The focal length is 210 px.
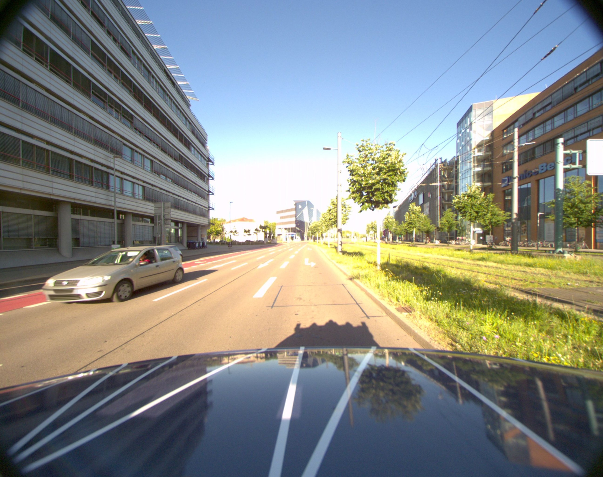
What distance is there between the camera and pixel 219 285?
805 centimetres

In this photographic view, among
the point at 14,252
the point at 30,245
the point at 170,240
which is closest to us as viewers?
the point at 14,252

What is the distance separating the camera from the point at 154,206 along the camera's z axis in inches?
937

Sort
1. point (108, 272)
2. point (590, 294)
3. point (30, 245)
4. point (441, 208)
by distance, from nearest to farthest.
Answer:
point (108, 272)
point (590, 294)
point (30, 245)
point (441, 208)

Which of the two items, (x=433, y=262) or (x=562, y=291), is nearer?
(x=562, y=291)

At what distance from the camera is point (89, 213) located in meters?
17.3

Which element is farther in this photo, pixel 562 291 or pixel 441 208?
pixel 441 208

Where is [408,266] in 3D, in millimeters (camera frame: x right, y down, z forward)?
(5270, 1288, 10511)

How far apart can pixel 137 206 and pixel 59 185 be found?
7.25 metres

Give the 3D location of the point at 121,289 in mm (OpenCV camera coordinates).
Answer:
(-4878, 1319, 5706)

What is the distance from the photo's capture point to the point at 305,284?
7.82 meters

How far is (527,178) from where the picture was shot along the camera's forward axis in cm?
3459

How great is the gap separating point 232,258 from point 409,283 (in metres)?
16.8

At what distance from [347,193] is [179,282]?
7.90 meters

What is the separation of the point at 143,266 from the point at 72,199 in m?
13.5

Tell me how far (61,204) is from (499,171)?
204 ft

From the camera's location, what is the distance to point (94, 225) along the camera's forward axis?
693 inches

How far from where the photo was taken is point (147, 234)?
2435 cm

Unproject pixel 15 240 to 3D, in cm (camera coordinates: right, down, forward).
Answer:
(-1708, -3, 1256)

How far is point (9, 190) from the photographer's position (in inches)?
446

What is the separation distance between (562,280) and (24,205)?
2828 cm

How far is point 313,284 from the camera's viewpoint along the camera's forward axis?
7.67m

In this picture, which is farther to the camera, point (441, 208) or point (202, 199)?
point (441, 208)
